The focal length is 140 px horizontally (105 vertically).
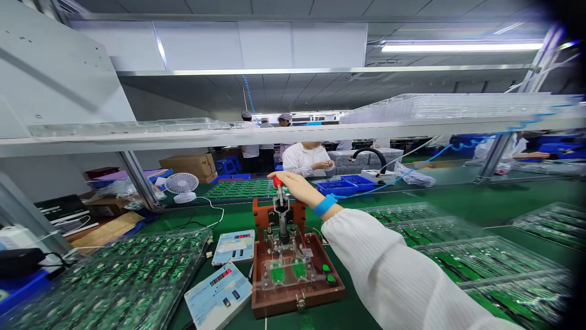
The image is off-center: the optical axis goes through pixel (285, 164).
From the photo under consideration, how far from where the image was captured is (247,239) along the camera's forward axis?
488mm

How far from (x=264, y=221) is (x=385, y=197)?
1072 mm

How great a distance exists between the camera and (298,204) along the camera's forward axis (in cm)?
34.3

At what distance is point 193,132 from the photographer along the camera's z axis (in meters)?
0.35

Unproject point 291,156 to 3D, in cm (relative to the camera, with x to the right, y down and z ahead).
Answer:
(5.3, -9.2, 117.1)

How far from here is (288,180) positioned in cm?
30.4

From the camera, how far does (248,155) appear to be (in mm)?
3399

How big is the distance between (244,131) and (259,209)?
25.0 cm

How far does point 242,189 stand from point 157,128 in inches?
29.00

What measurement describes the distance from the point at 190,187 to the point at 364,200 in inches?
48.58

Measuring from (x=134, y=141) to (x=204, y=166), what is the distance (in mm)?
2057

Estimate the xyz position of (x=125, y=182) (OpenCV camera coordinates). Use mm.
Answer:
(-861, 124, 776)

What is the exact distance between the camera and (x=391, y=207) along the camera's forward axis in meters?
0.59

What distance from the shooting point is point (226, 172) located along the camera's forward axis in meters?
3.05

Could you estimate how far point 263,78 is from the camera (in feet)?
10.96

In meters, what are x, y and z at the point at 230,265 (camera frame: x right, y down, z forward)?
(-0.152, 0.377, 0.403)

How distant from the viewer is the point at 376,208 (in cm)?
58.7
